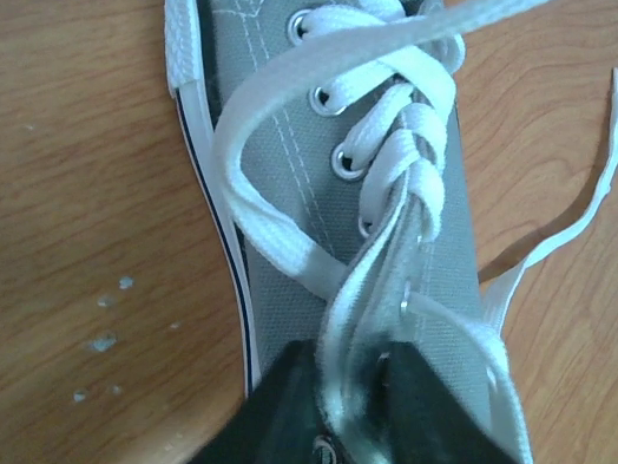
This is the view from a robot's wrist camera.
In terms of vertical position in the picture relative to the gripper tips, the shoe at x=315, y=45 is further up.
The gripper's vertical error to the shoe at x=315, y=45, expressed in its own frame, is 61 millimetres up.
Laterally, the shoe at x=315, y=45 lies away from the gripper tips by 8 millimetres to the left.
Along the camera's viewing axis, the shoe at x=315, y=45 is 96 millimetres out.
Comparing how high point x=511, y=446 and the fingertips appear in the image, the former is lower.
